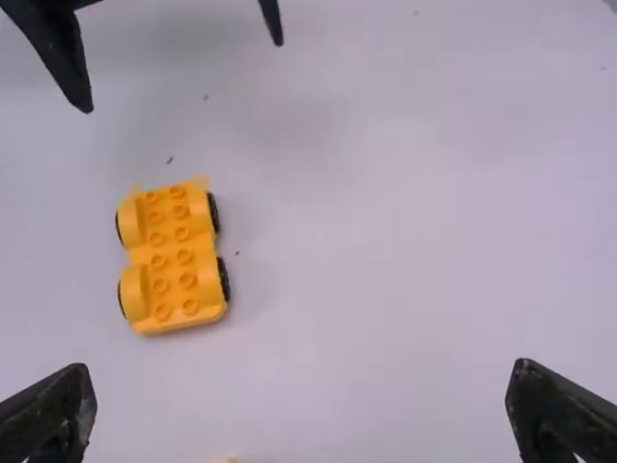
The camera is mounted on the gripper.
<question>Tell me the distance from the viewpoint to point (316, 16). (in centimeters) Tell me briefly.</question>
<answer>It's about 40.2 cm away.</answer>
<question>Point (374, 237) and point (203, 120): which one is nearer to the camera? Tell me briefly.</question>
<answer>Point (374, 237) is nearer the lens.</answer>
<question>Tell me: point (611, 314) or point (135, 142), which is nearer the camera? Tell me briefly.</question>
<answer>Point (611, 314), it seems.</answer>
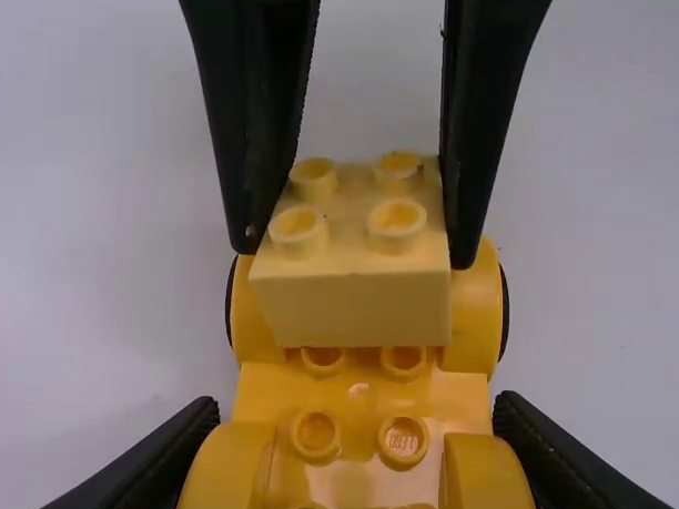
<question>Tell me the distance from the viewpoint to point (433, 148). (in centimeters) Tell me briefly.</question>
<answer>It's about 15.9 cm away.</answer>
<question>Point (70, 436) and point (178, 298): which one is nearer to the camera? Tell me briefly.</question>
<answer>Point (70, 436) is nearer the lens.</answer>
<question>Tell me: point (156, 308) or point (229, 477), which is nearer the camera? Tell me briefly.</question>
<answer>Point (229, 477), it seems.</answer>
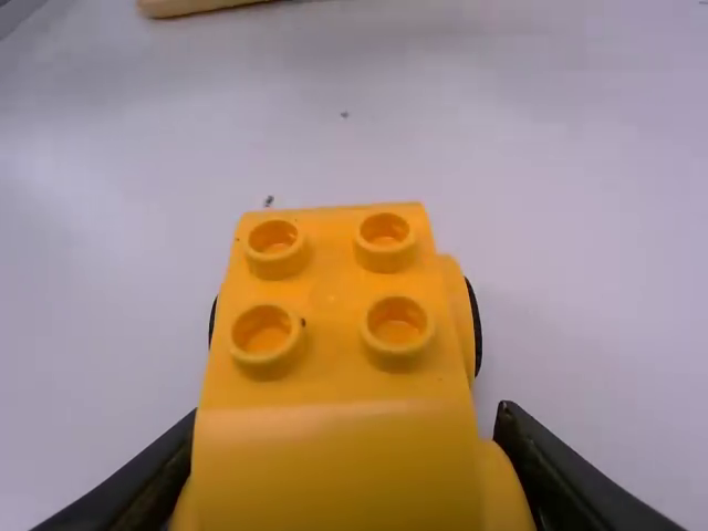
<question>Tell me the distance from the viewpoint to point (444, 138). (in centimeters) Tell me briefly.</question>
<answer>It's about 19.2 cm away.</answer>
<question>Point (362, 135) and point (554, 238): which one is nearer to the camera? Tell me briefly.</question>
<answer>Point (554, 238) is nearer the lens.</answer>
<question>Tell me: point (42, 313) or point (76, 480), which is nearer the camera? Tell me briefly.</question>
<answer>Point (76, 480), it seems.</answer>
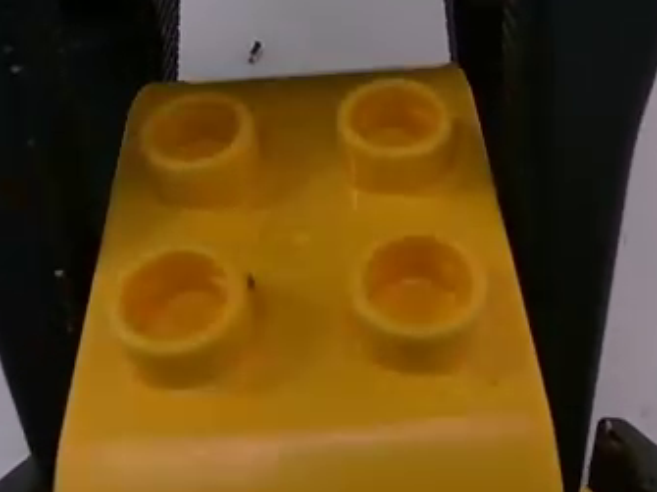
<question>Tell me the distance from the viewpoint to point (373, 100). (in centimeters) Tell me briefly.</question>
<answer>It's about 6.8 cm away.</answer>
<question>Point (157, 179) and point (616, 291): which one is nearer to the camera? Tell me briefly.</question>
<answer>Point (157, 179) is nearer the lens.</answer>
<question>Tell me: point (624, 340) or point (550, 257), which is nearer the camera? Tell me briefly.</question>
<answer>Point (550, 257), it seems.</answer>
